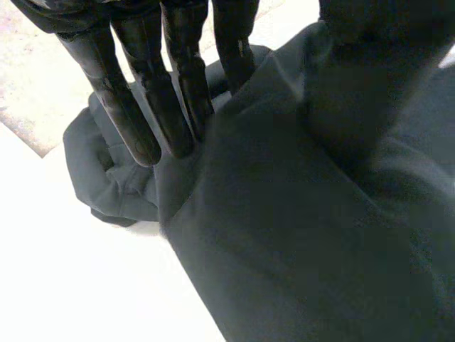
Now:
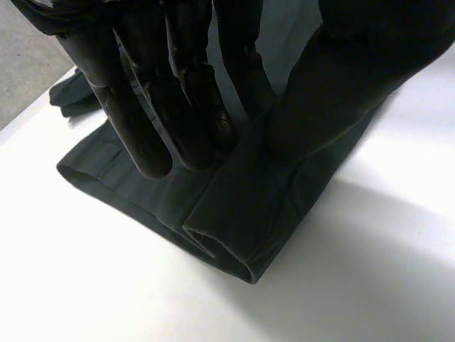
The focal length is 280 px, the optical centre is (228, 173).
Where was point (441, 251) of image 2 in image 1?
out of view
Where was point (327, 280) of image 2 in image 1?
out of view
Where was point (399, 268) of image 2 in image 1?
out of view
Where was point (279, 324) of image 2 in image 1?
out of view
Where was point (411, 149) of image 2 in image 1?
out of view
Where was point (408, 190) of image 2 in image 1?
out of view
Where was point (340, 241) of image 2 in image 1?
out of view
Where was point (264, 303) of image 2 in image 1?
out of view
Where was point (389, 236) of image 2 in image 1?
out of view
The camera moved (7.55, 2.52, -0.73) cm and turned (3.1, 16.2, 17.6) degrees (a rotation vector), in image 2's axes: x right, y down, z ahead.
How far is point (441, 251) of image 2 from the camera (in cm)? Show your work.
Same point in image 1: out of view, so can't triangulate
Estimated depth ≈ 11.8 cm
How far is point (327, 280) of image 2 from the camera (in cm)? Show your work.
Same point in image 1: out of view, so can't triangulate
Estimated depth ≈ 12.8 cm
